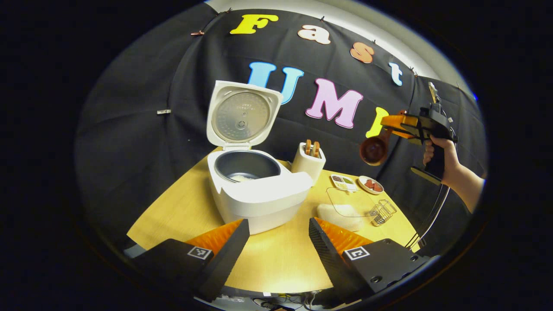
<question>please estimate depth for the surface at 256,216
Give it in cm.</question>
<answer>approx. 26.1 centimeters</answer>
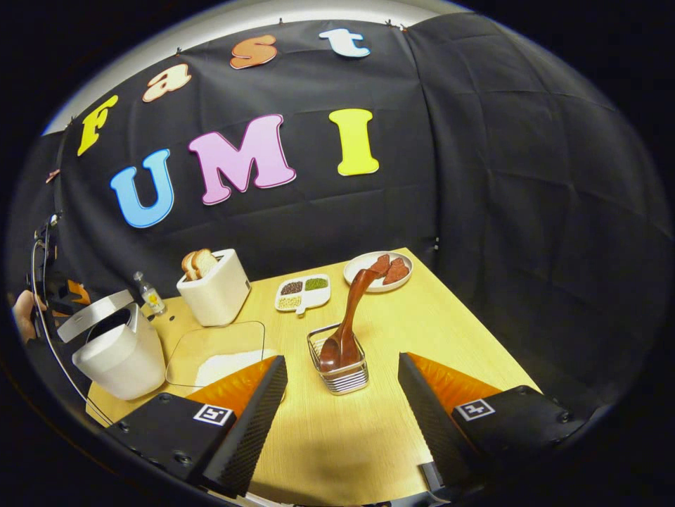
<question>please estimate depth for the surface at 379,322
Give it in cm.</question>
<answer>approx. 45.4 centimeters</answer>
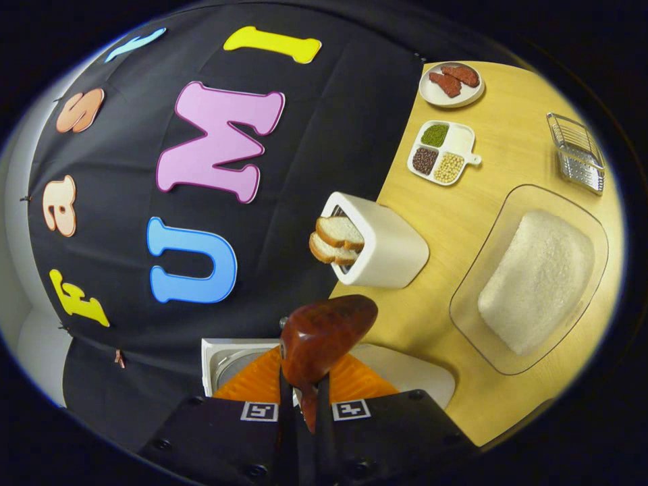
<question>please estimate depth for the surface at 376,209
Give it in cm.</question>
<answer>approx. 45.8 centimeters</answer>
